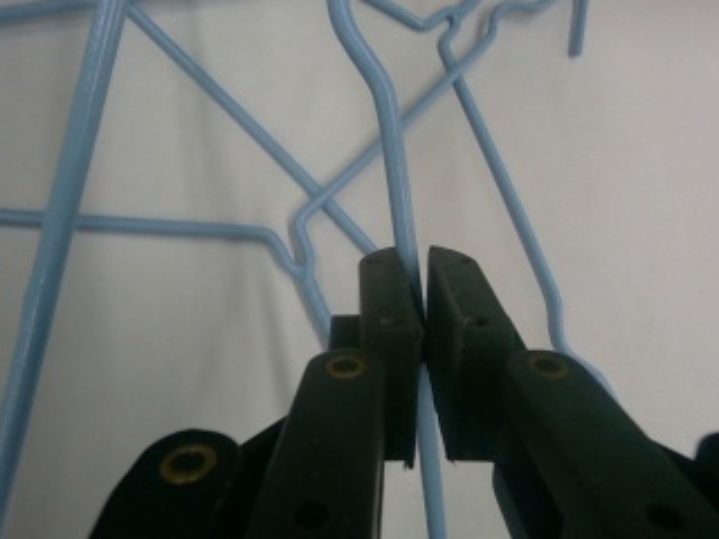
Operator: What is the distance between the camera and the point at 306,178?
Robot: Maybe 18.5 centimetres.
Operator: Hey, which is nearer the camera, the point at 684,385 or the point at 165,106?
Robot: The nearer one is the point at 165,106.
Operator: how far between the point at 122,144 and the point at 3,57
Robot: The distance is about 4.7 centimetres.
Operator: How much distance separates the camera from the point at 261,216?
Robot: It's about 18.0 centimetres away.
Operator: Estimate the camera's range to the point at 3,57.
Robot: Around 16.5 centimetres.
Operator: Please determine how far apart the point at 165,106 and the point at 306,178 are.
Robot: Best guess: 5.7 centimetres.
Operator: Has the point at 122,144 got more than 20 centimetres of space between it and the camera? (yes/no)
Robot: no
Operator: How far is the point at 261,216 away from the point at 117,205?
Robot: Somewhere around 4.8 centimetres.
